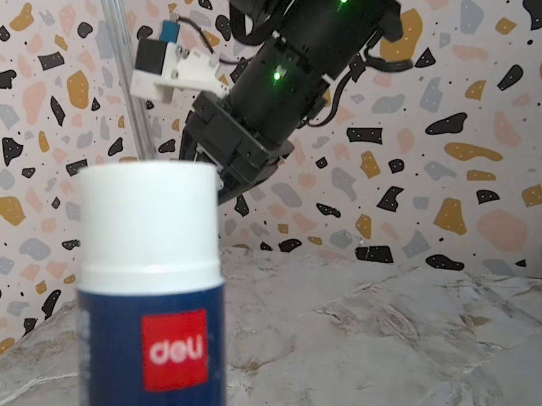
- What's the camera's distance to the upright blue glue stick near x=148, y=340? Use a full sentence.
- The estimated depth of the upright blue glue stick near x=148, y=340 from the camera is 5.9 centimeters.
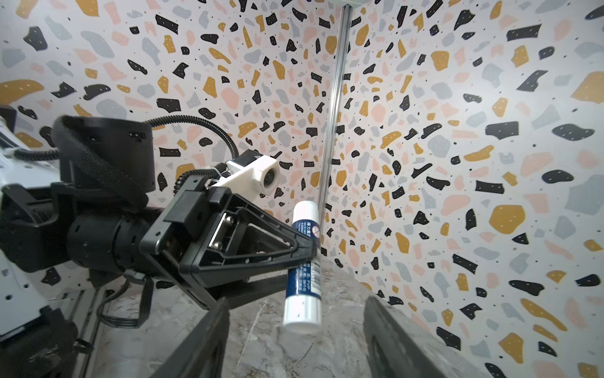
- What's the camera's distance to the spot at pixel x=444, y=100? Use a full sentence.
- The estimated depth of the spot at pixel x=444, y=100 from the camera is 58.1 centimeters.
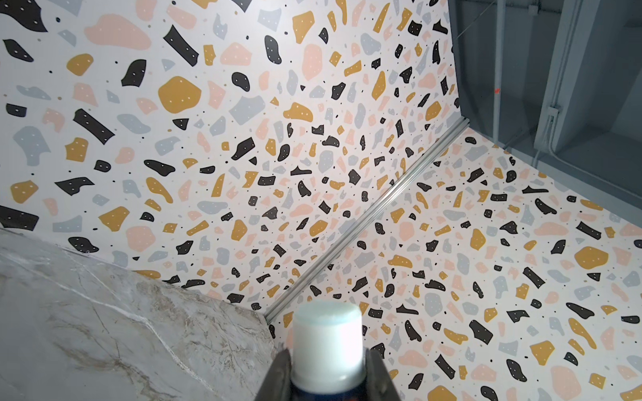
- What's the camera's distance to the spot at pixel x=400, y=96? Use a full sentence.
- The estimated depth of the spot at pixel x=400, y=96 from the camera is 74.9 centimeters.
